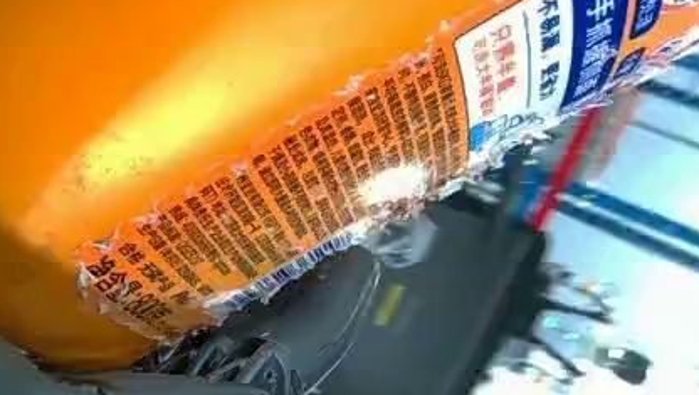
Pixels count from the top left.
Seen from the camera, pixel <402, 284> lies at a depth of 1.1 meters.
Of the pair pixel <585, 372> and pixel <462, 296>, the one farther out is pixel <585, 372>.
Going straight from pixel <546, 333> to pixel <402, 284> covers 3.3 meters.
From pixel <462, 296> to pixel <585, 372> it is 3.4 meters.
Measured from the camera, pixel <546, 333> is 4.2 meters away.
Pixel <610, 331> sits 4.1 meters from the camera.
By my estimate, pixel <363, 367> is 1.1 meters from the camera.
